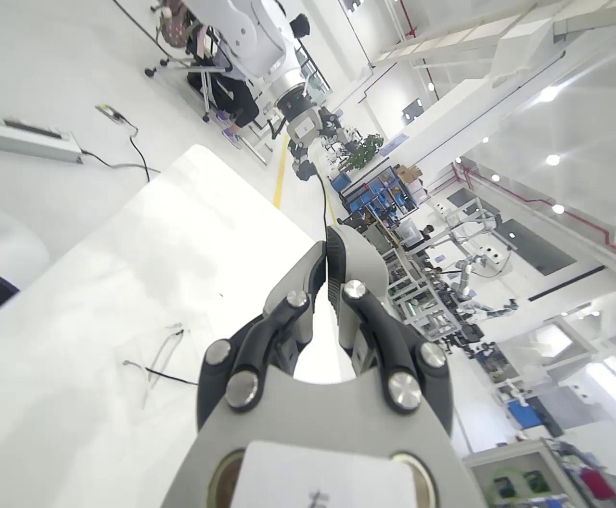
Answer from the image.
**Question:** Guess how far the surface at (259, 338) is from the lens. Measure in centimeters. Round it. Say it as you would aloud.
**Answer:** Seven centimetres.

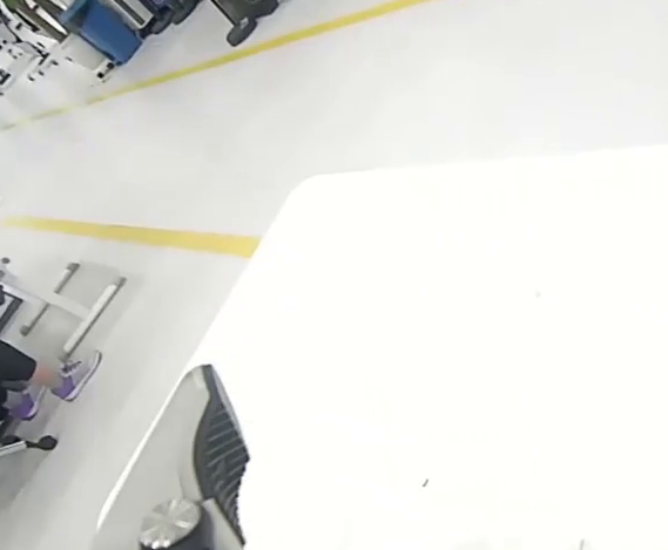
**Question:** Guess how far the surface at (60, 6) is from the lens. Measure in centimeters. Round it. Say it as you would aloud.
**Answer:** Five hundred thirty-three centimetres.

